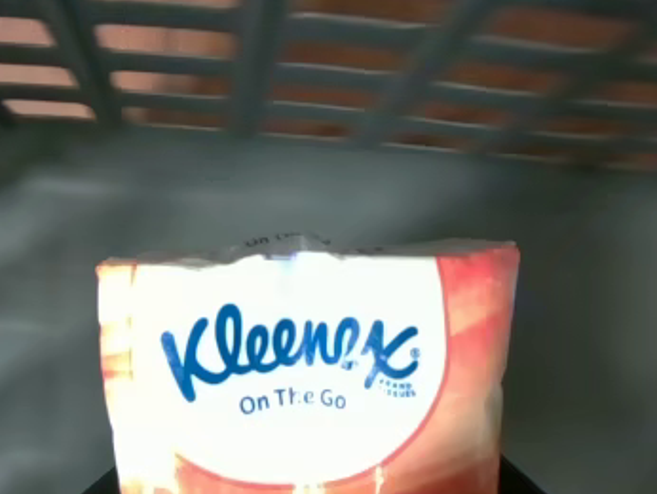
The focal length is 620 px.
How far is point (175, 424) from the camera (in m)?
0.069
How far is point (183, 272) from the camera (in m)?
0.070
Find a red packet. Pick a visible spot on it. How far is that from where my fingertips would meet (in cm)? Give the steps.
Where the fingertips would meet: at (303, 471), depth ≈ 9.5 cm
Red packet: at (306, 363), depth ≈ 7.0 cm
Forward = object depth - fingertip depth = 7.0 - 9.5 = -2.5 cm
Right of the fingertips ≈ 0.1 cm
Down from the fingertips ≈ -2.1 cm
Distance = √(forward² + right² + down²) = √((-2.5)² + 0.1² + (-2.1)²) = 3.3 cm
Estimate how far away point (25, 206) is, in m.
0.186
